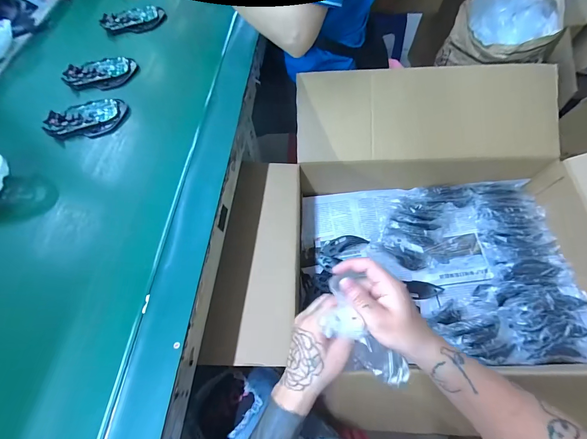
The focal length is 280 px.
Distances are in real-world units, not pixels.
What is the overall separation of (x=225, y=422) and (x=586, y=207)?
673mm

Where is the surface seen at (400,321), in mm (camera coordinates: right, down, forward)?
(116, 110, 302)

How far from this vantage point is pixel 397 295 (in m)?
0.309

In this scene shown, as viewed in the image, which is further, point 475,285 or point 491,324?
point 475,285

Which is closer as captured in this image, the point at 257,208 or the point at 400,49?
the point at 257,208

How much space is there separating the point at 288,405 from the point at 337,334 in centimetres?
9.2

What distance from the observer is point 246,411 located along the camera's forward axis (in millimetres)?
398

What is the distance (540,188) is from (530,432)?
483 mm

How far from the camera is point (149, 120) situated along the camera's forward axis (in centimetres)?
47.0

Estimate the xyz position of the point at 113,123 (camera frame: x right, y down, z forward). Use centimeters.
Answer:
(-27.8, -14.9, 42.9)

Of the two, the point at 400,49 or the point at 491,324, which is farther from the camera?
the point at 400,49

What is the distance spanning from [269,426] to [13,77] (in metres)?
0.723

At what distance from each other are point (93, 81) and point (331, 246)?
530 millimetres

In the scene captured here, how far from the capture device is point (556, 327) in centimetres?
47.2

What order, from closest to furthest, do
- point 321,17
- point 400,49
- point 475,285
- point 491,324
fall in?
point 321,17
point 491,324
point 475,285
point 400,49

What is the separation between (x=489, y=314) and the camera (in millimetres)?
501

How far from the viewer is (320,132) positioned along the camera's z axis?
0.537m

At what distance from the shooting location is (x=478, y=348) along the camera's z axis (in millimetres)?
476

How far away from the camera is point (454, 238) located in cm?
58.6

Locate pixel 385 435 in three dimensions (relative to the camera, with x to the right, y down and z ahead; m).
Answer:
(0.287, 0.670, 0.876)

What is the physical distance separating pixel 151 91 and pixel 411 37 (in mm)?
1516

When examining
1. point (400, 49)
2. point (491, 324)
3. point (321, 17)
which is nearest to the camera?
point (321, 17)

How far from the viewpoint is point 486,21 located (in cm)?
84.2
